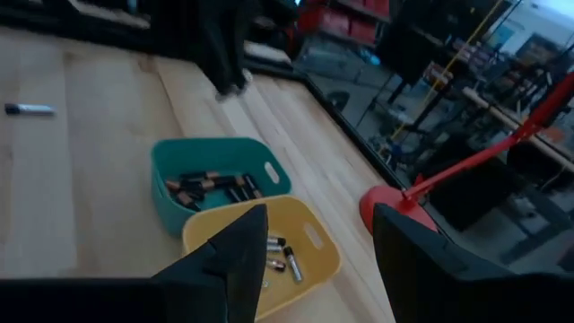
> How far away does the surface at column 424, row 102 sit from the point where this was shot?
Roughly 311.6 centimeters from the viewpoint.
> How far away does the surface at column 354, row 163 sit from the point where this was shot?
Roughly 60.5 centimeters from the viewpoint.
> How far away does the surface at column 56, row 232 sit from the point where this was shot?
Roughly 26.2 centimeters from the viewpoint.
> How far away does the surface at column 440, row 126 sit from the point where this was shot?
Roughly 264.9 centimeters from the viewpoint.
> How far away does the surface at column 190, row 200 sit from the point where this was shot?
Roughly 33.5 centimeters from the viewpoint.
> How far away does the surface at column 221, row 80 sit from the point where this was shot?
Roughly 23.4 centimeters from the viewpoint.
